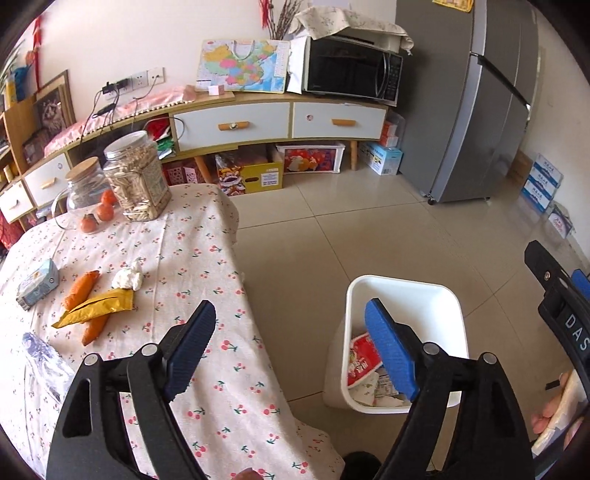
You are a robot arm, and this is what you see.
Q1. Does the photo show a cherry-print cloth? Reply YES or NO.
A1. YES

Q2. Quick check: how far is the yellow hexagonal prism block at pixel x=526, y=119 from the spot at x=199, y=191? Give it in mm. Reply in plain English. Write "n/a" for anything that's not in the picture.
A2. n/a

